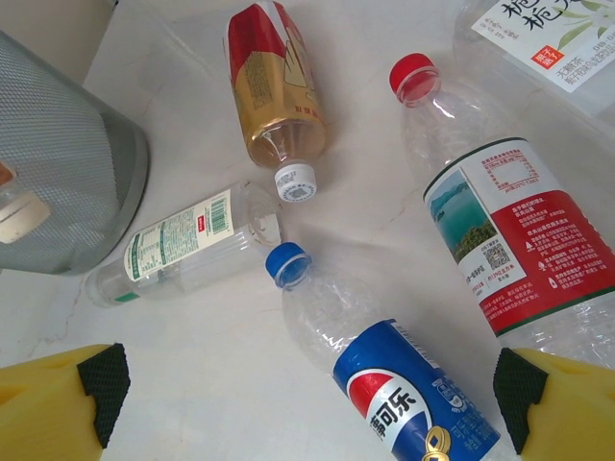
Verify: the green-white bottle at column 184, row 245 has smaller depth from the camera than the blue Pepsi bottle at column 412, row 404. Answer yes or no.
no

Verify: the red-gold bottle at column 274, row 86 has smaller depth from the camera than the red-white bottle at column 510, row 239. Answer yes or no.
no

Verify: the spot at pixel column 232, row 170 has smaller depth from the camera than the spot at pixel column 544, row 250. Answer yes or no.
no

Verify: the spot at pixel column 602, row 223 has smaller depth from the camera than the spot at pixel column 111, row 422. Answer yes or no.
no

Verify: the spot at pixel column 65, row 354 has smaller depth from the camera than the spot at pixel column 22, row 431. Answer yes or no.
no

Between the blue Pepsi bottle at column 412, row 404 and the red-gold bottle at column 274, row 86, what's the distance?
I'd say 23.6 cm.

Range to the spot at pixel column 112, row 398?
Somewhere near 9.0 cm.

